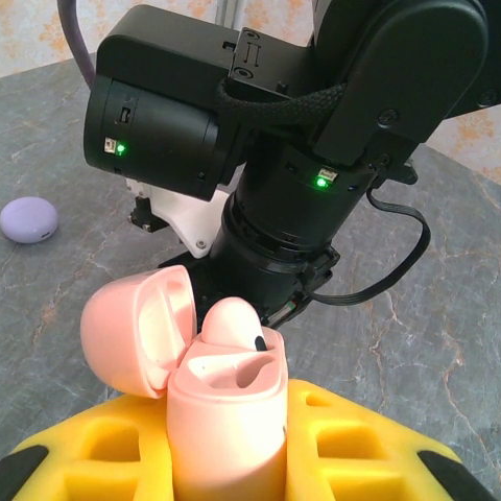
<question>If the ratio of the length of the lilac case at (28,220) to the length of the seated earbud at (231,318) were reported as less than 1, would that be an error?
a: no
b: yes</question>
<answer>b</answer>
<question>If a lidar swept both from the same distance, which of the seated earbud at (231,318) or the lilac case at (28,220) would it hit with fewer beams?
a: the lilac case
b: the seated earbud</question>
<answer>b</answer>
